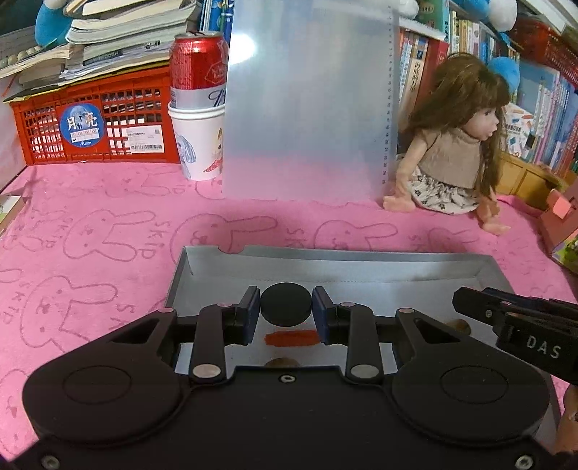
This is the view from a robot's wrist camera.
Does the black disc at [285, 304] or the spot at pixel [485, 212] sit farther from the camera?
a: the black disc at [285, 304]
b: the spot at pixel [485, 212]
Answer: b: the spot at pixel [485, 212]
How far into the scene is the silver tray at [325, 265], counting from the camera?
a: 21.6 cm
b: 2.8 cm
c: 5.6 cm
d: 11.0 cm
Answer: a: 21.6 cm
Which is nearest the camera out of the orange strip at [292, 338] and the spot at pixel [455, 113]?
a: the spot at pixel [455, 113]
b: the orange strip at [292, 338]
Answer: b: the orange strip at [292, 338]
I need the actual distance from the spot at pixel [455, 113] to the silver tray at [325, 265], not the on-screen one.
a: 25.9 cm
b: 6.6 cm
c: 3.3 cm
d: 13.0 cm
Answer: a: 25.9 cm
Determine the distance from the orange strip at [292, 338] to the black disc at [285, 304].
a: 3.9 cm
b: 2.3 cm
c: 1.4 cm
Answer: a: 3.9 cm
